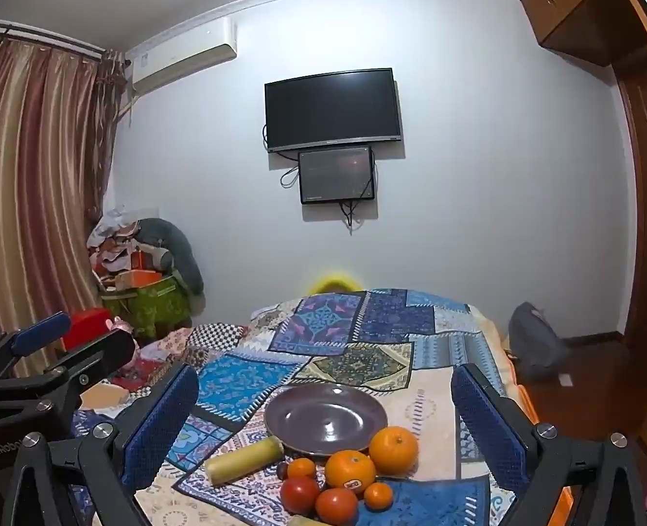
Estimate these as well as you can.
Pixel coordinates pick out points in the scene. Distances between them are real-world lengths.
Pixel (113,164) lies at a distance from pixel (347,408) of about 244 cm.
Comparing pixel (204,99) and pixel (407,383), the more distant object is pixel (204,99).
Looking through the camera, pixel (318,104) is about 148 cm away.
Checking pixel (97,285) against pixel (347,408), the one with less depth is pixel (347,408).
